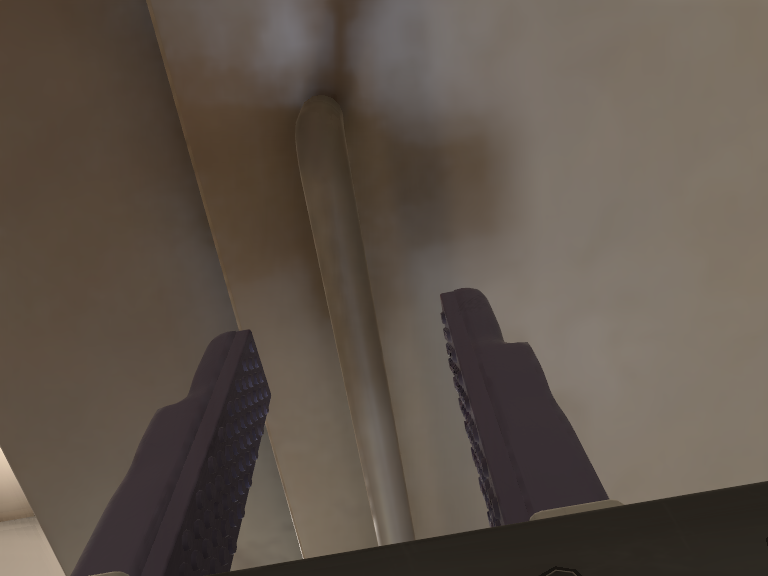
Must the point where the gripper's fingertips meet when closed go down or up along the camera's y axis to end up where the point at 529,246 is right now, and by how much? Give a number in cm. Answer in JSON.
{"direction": "up", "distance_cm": 2.9}

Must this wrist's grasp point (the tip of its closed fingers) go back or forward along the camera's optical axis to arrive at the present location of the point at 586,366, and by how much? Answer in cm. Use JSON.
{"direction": "forward", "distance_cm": 9.3}

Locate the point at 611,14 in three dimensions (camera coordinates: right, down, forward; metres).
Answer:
(0.071, -0.086, 0.193)

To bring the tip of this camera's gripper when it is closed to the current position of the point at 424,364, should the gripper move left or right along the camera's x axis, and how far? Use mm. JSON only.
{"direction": "right", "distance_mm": 23}

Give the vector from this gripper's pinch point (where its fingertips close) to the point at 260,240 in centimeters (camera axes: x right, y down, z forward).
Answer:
(-3.5, -3.1, 6.2)

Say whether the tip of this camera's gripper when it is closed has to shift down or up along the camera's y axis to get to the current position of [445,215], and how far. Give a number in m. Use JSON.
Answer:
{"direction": "up", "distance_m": 0.039}

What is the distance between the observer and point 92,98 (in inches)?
9.10

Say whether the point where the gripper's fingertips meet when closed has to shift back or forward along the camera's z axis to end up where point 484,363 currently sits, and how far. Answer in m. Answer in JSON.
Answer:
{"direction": "back", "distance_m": 0.039}

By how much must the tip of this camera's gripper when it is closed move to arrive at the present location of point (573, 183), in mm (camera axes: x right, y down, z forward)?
(73, -50, 62)

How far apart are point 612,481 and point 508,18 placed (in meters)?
0.196

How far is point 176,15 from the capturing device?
18.4 centimetres

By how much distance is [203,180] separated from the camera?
20.5cm

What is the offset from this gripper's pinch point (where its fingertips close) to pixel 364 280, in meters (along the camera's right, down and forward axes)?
(0.002, -0.016, 0.029)

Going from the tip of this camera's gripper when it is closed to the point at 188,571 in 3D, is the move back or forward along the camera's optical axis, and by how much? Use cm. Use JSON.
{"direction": "back", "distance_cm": 6.3}

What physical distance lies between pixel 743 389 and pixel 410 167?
0.169 m

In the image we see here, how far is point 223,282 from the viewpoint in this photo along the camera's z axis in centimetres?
26.4

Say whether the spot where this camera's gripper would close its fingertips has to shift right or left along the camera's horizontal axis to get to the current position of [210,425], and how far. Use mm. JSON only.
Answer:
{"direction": "left", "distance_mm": 24}

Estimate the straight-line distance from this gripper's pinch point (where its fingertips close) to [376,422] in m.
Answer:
0.055

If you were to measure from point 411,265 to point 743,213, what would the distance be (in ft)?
0.399

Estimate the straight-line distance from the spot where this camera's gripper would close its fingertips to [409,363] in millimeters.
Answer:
90
